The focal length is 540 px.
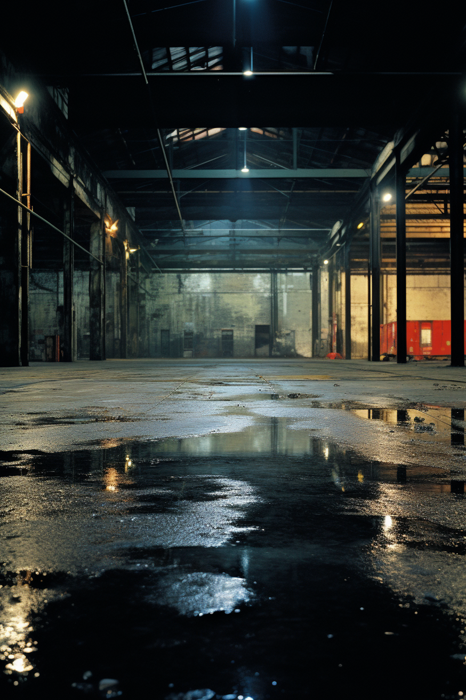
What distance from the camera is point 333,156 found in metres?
19.5

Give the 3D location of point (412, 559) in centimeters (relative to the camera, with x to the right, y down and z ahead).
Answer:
(36, 42, 109)

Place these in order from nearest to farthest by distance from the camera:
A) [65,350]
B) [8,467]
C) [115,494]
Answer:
[115,494] < [8,467] < [65,350]

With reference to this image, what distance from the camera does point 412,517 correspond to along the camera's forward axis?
140 centimetres

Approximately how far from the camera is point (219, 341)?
1335 inches

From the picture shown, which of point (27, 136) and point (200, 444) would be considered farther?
point (27, 136)

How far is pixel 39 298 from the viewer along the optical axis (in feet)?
101

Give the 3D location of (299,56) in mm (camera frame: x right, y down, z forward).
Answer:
(1743, -7688, 14043)

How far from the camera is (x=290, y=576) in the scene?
984 millimetres

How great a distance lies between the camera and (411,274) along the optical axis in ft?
100

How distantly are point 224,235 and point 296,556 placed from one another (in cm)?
3000

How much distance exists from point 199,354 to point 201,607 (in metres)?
32.9

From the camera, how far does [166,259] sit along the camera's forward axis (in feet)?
107

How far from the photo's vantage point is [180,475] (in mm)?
1901

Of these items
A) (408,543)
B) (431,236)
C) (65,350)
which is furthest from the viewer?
(431,236)

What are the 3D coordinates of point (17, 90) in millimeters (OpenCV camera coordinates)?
(-4688, -5632, 11629)

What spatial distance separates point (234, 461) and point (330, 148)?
18.6 metres

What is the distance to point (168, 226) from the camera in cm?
2970

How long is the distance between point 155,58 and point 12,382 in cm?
1051

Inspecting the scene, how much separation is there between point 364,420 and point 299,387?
301cm

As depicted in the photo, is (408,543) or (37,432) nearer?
(408,543)

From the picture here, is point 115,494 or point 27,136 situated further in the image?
point 27,136

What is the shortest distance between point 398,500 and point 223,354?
32.3 metres
